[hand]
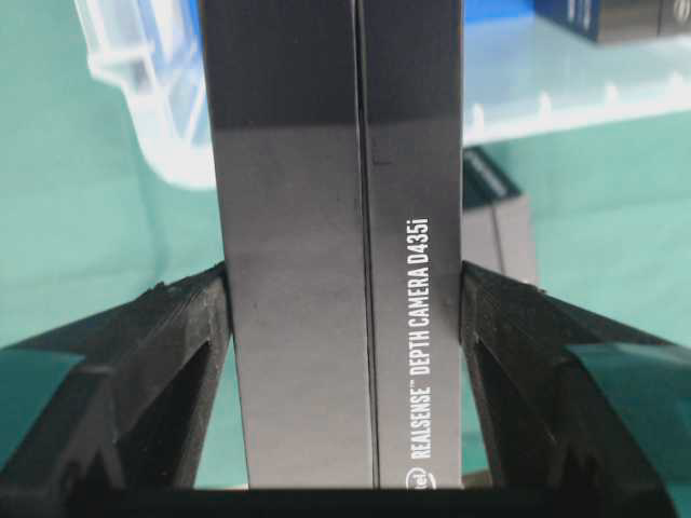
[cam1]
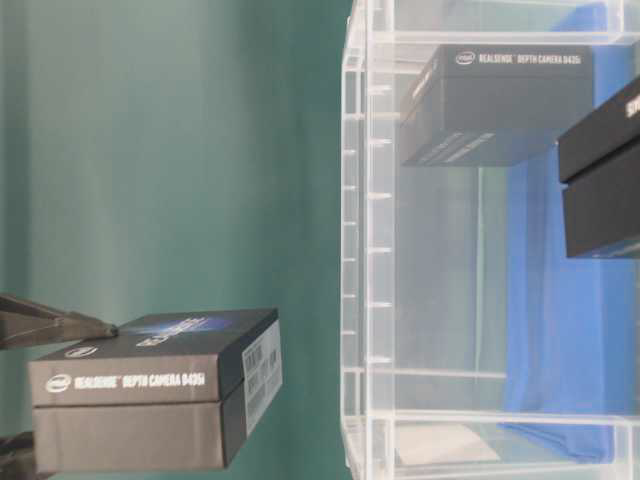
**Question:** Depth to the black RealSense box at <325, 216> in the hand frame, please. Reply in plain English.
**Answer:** The distance from the camera to the black RealSense box at <325, 216> in the hand frame is 0.149 meters.

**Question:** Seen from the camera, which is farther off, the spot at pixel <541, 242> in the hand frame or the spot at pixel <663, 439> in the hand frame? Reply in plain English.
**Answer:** Of the spot at pixel <541, 242> in the hand frame and the spot at pixel <663, 439> in the hand frame, the camera is farther from the spot at pixel <541, 242> in the hand frame.

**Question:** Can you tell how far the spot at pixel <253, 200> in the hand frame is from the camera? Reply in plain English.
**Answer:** The image puts the spot at pixel <253, 200> in the hand frame at a depth of 0.148 meters.

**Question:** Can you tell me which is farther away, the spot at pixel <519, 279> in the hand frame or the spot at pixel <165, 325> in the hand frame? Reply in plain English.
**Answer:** Of the spot at pixel <519, 279> in the hand frame and the spot at pixel <165, 325> in the hand frame, the one sitting further away is the spot at pixel <519, 279> in the hand frame.

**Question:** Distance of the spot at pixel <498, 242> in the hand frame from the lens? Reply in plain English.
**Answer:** The camera is separated from the spot at pixel <498, 242> in the hand frame by 0.413 meters.

